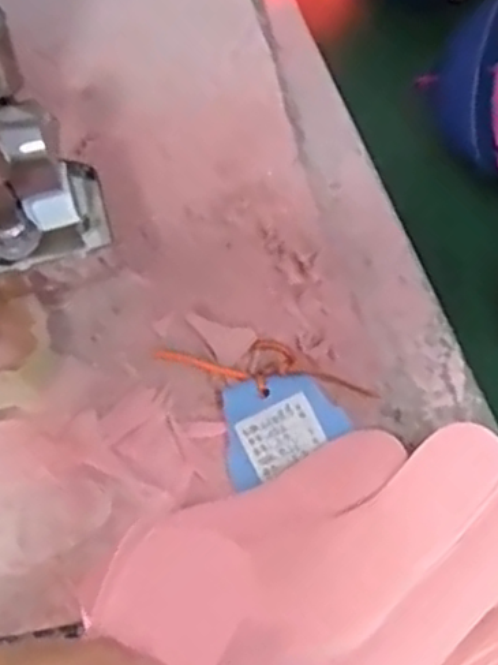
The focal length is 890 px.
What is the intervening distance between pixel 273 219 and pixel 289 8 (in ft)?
0.733

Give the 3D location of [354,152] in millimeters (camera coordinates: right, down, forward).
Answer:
(85, -143, 730)

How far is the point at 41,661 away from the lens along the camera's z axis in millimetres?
387

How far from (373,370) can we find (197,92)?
0.287 metres

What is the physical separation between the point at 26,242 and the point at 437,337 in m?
0.302

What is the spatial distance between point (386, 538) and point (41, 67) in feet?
1.597

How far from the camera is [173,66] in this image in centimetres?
77.0

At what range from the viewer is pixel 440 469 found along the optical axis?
21.59 inches

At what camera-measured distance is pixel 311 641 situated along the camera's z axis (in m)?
0.476

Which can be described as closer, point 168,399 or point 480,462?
point 480,462

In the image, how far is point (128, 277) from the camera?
66.5cm

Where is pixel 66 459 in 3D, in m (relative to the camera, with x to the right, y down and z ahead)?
(-0.124, 0.087, 0.604)

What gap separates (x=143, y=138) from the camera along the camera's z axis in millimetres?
734

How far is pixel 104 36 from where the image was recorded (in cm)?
78.7

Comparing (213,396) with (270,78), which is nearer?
(213,396)

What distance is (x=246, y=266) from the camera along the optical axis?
26.28 inches

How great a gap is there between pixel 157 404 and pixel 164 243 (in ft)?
0.418

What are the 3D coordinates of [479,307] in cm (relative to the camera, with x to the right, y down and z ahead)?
(17.8, -1.8, 68.9)

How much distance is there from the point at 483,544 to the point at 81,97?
0.484 m

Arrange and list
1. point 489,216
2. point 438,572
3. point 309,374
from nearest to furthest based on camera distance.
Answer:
point 438,572
point 309,374
point 489,216

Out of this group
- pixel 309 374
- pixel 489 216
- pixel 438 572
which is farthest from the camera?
pixel 489 216

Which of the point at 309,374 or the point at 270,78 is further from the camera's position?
the point at 270,78

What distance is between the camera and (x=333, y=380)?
0.625m
